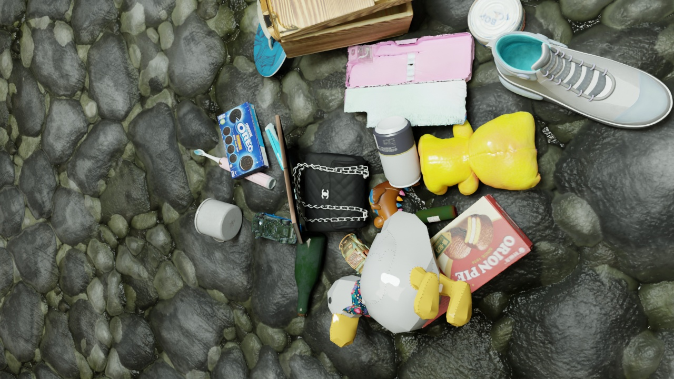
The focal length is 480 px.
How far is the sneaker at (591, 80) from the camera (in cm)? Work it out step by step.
Opposite edges: (487, 45), (672, 108)
True span across the view ≈ 27.8 cm
Apparent span = √((672 − 487)² + (108 − 45)²) = 195 px
Depth = focal length × true span ÷ apparent span = 480 × 27.8 ÷ 195 = 68.4 cm
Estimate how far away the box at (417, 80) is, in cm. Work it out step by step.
Opposite edges: (346, 78), (471, 78)
True span across the view ≈ 22.2 cm
Apparent span = 471 − 346 = 125 px
Depth = focal length × true span ÷ apparent span = 480 × 22.2 ÷ 125 = 85.2 cm
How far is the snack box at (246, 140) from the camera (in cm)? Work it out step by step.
Opposite edges: (235, 106), (252, 174)
True span across the view ≈ 14.7 cm
Apparent span = √((252 − 235)² + (174 − 106)²) = 70 px
Depth = focal length × true span ÷ apparent span = 480 × 14.7 ÷ 70 = 100.8 cm
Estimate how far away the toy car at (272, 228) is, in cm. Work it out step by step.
Opposite edges: (252, 224), (295, 233)
True span across the view ≈ 9.3 cm
Apparent span = √((295 − 252)² + (233 − 224)²) = 44 px
Depth = focal length × true span ÷ apparent span = 480 × 9.3 ÷ 44 = 101.5 cm
